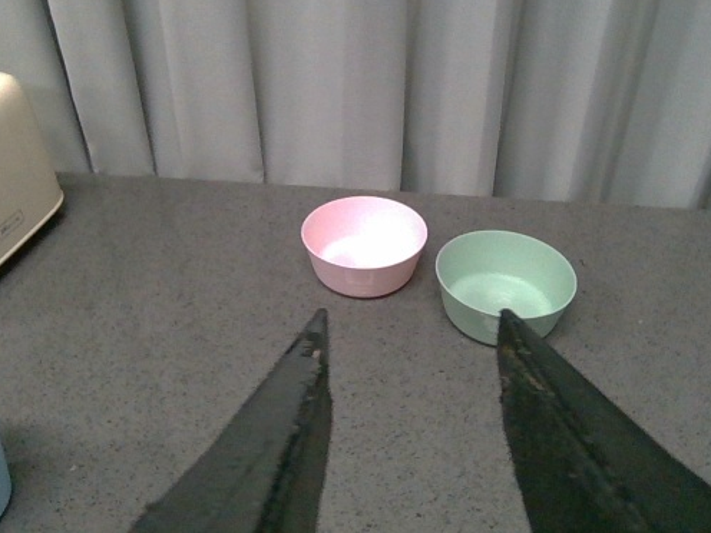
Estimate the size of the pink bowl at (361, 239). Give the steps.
Actual size ≈ 11.3 cm
Edges: (306, 247), (423, 247)
Size in the image = 423 − 306 = 117 px
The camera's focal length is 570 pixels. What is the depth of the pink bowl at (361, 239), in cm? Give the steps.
Depth = focal length × actual size ÷ size in the image = 570 × 11.3 ÷ 117 = 55.1 cm
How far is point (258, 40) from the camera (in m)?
0.640
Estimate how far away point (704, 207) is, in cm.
69.9
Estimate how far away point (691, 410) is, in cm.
41.7
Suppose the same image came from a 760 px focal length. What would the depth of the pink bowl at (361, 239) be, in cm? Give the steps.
Depth = focal length × actual size ÷ size in the image = 760 × 11.3 ÷ 117 = 73.4 cm
